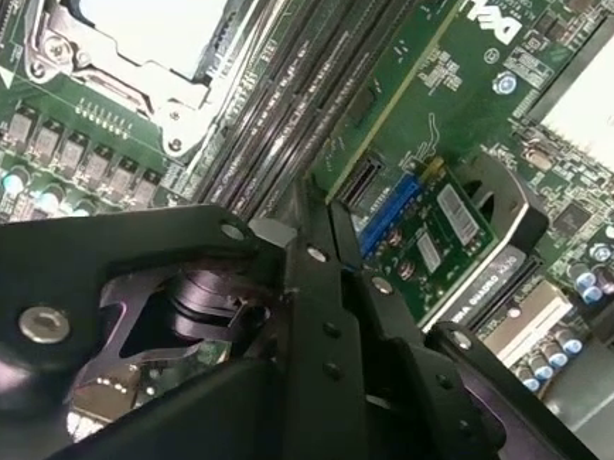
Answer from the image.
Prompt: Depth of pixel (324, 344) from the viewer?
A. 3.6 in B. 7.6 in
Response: A

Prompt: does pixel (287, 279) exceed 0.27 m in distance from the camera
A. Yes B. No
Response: B

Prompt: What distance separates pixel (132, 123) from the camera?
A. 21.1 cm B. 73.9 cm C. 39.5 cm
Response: A

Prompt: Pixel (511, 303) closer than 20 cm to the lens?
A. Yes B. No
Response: B

